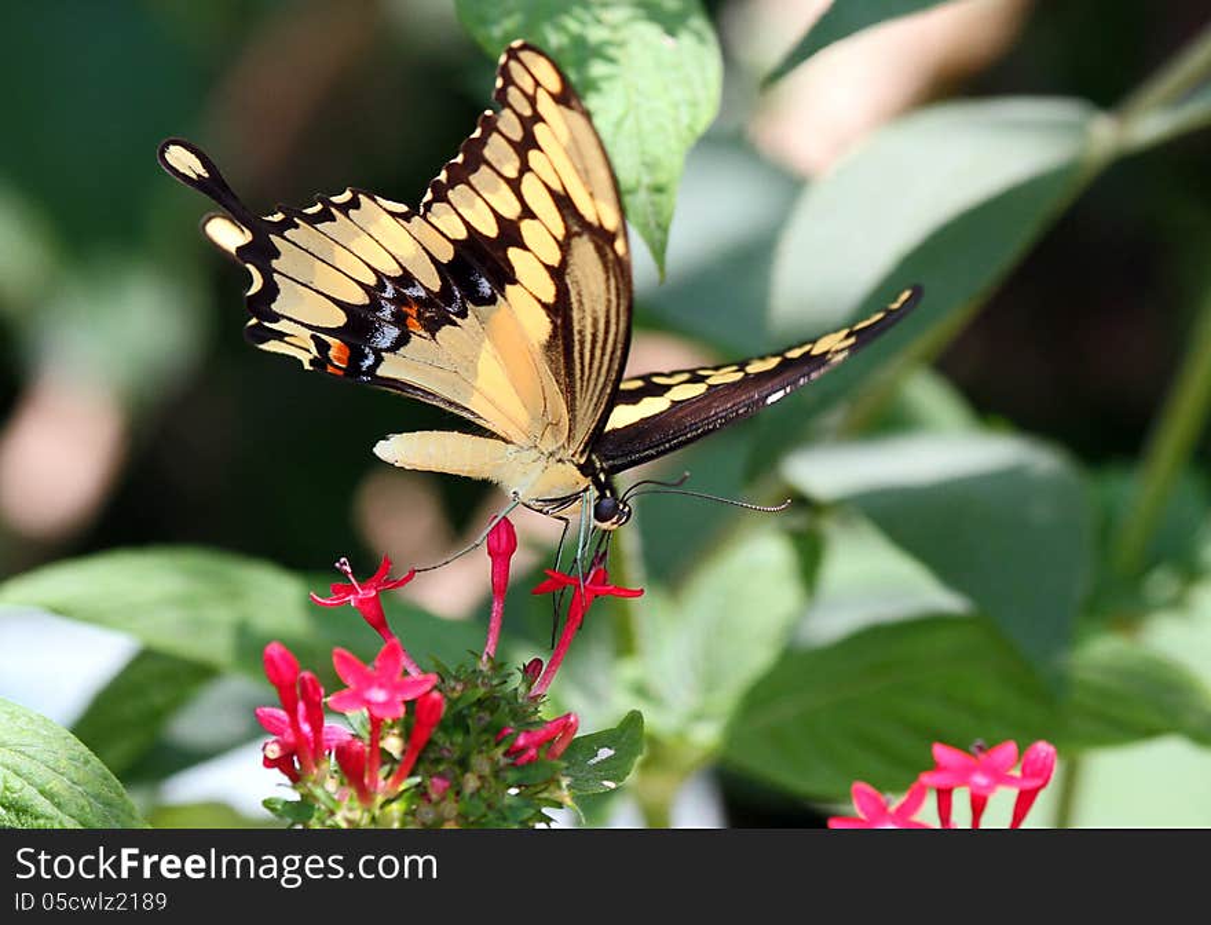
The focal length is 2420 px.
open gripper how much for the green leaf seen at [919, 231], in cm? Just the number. 3.2
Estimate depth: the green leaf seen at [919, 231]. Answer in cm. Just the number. 40.5
